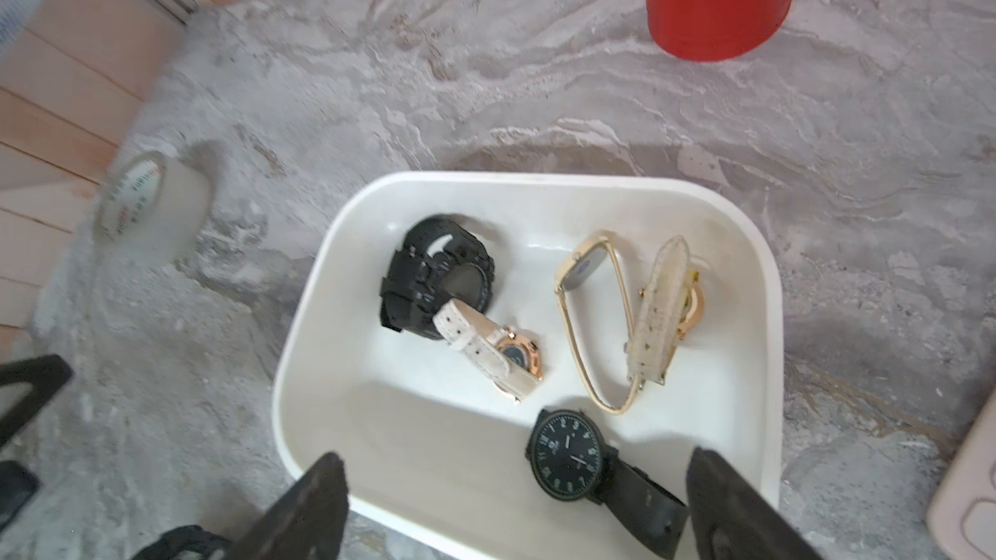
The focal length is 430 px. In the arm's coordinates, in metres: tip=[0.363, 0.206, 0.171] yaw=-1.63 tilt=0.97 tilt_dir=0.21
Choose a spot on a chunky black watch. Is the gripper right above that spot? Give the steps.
Chunky black watch: pixel (579, 469)
Spot straight below the gripper: (627, 470)
Offset right in the picture: about -0.026 m
Offset up in the picture: about 0.000 m
Picture right, in the arm's axes = (cos(yaw), sin(yaw)) = (cos(-1.63), sin(-1.63)) = (-0.059, -0.998)
Picture up, in the arm's axes = (-sin(yaw), cos(yaw)) = (0.998, -0.059)
Move = offset right * picture right + offset up * picture up = -0.026 * (-0.059, -0.998) + 0.000 * (0.998, -0.059) = (0.002, 0.026) m
New position = tip + move = (0.363, 0.206) + (0.002, 0.026) = (0.365, 0.232) m
Length of the move = sqrt(0.002^2 + 0.026^2) = 0.026 m
Lined up (within 0.02 m)? 0.026 >= 0.02, so no
